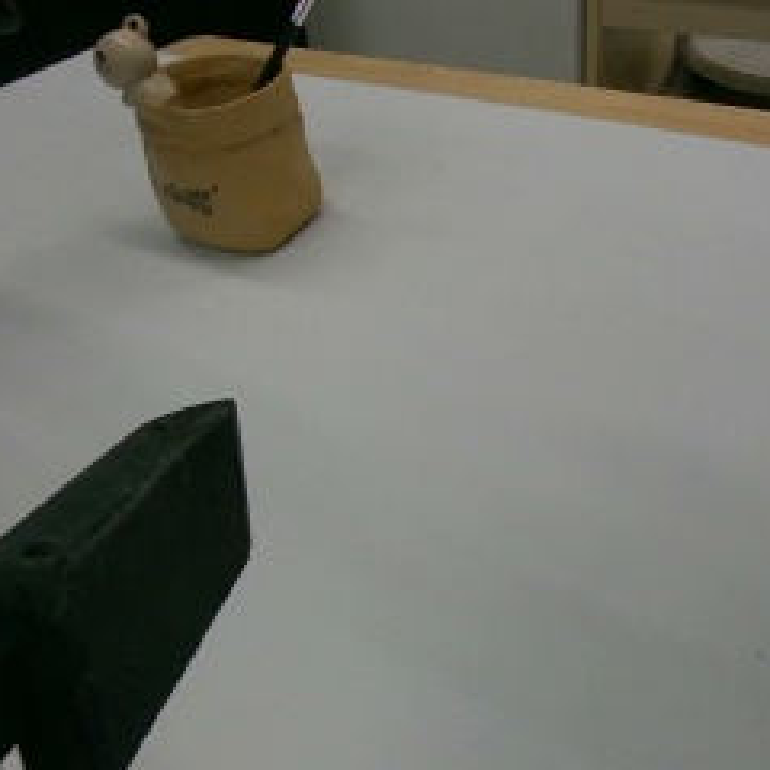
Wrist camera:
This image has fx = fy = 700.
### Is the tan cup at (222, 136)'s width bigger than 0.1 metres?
No.

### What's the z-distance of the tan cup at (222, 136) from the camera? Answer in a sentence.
Its depth is about 0.312 metres.

